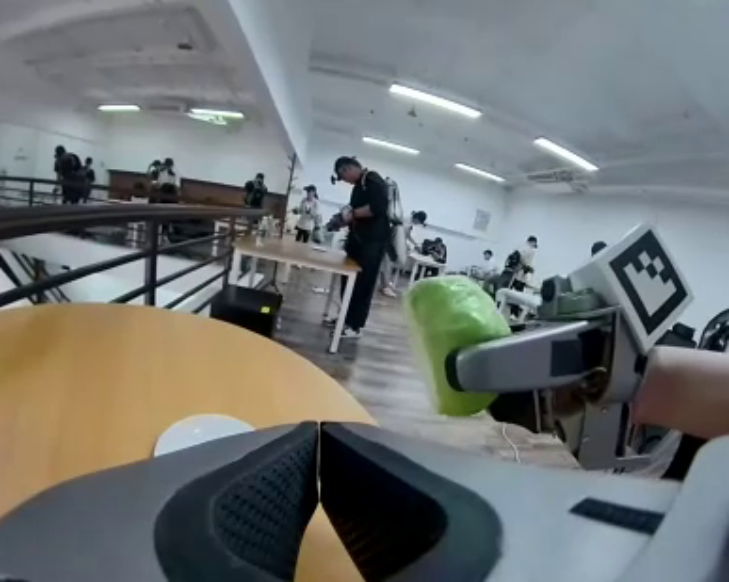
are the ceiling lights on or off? on
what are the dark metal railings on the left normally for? They keep people from falling over the edge.
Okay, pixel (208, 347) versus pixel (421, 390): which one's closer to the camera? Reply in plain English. Looks like pixel (208, 347).
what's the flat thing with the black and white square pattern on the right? a fiducial marker
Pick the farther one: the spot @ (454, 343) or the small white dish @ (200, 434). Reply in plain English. It's the small white dish.
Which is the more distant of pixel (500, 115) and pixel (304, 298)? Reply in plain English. Pixel (500, 115), by depth.
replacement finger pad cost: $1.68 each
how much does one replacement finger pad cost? A replacement finger pad costs $1.68.
